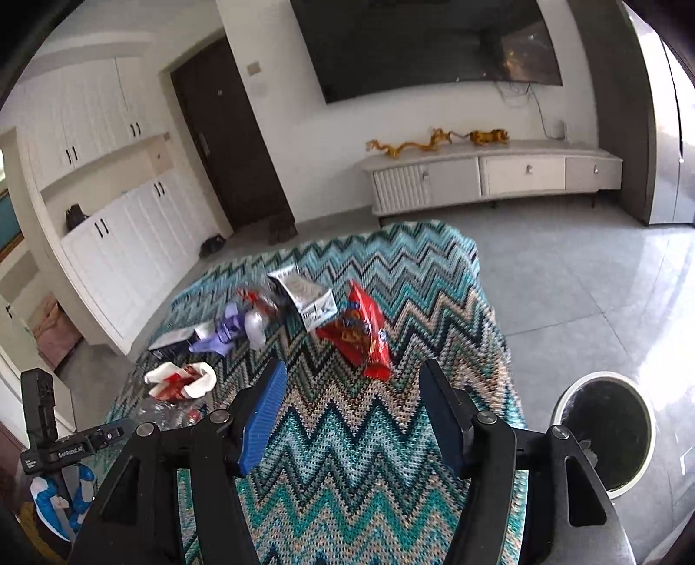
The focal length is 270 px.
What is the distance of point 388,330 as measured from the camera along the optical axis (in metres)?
0.307

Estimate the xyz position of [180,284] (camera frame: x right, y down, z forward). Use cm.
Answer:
(-152.5, -9.5, 202.4)

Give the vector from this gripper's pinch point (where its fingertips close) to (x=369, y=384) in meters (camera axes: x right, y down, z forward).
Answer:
(0.016, 0.052, 0.128)

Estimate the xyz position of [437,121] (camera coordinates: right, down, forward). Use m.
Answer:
(0.511, -1.052, 1.309)

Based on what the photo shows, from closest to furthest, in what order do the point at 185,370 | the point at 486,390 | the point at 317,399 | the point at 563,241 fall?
the point at 486,390
the point at 317,399
the point at 185,370
the point at 563,241

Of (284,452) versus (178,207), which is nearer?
(284,452)

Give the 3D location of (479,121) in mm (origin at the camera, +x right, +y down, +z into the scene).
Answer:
(786, -1077, 1265)

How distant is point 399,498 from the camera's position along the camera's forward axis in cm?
16.2

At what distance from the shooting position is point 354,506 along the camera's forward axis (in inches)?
6.51

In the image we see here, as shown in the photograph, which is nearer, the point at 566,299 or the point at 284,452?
the point at 284,452

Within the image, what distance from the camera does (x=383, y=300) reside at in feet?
1.152

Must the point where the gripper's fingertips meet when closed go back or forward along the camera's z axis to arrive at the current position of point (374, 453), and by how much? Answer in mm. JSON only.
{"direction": "forward", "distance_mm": 70}

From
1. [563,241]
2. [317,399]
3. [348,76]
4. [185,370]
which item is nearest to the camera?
[317,399]

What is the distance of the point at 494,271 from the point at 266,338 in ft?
3.264

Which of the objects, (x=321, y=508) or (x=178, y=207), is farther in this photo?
(x=178, y=207)

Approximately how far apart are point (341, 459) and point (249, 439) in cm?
16.9

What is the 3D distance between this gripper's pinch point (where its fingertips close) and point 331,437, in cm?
13.4

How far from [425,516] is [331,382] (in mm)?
167

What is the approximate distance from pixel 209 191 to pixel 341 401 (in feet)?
9.203

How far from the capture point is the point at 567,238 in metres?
1.044

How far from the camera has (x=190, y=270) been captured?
2187 mm

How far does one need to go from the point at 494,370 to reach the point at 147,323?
2273 mm

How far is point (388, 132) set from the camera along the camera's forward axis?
4.588 feet

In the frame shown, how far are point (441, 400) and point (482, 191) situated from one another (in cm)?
154.1

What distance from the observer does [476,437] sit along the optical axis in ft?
0.217

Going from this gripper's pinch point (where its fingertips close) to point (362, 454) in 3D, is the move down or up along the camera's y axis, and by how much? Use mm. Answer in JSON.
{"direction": "down", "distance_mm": 100}

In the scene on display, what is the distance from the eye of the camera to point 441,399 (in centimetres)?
8.3
